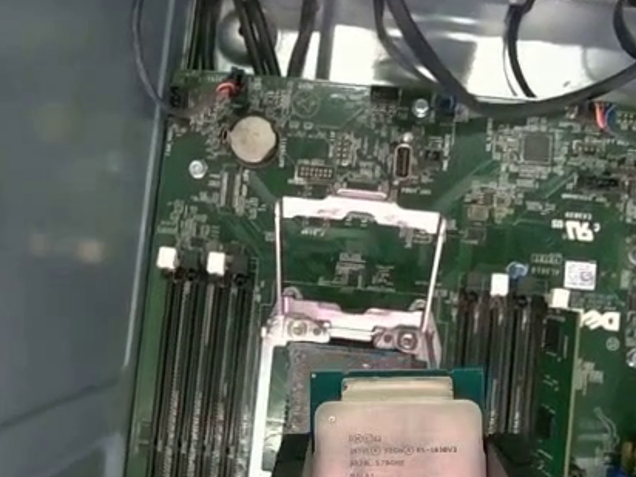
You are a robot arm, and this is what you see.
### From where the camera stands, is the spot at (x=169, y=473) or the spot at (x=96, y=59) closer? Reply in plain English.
Comparing the spot at (x=169, y=473) and the spot at (x=96, y=59), the smaller distance from the camera belongs to the spot at (x=96, y=59).

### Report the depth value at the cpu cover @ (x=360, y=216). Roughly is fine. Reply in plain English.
Seen from the camera, the cpu cover @ (x=360, y=216) lies at a depth of 26 centimetres.

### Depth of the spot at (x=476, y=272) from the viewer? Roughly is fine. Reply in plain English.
The distance between the camera and the spot at (x=476, y=272) comes out to 24 centimetres.

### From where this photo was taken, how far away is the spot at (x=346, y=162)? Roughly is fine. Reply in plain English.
The distance between the lens and the spot at (x=346, y=162) is 27 centimetres.

